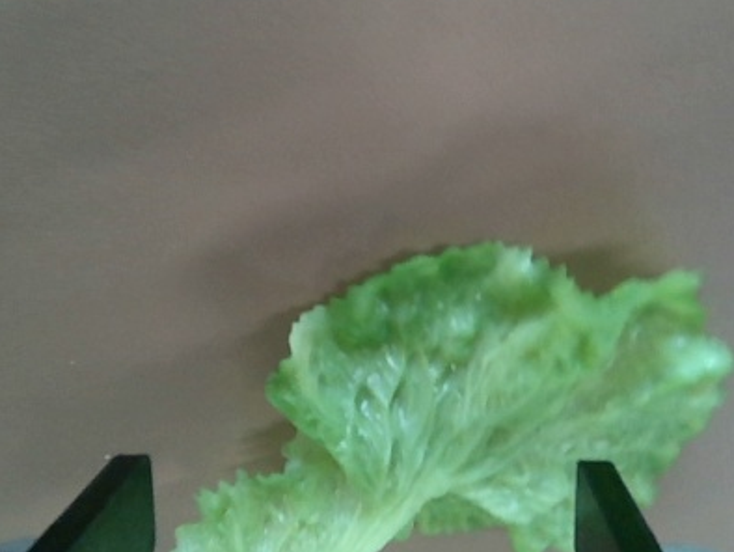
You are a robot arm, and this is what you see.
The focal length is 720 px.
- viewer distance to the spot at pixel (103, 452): 206 millimeters.
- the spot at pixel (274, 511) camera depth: 186 millimeters.
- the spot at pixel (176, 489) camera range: 217 millimeters.
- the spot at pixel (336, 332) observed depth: 175 millimeters.
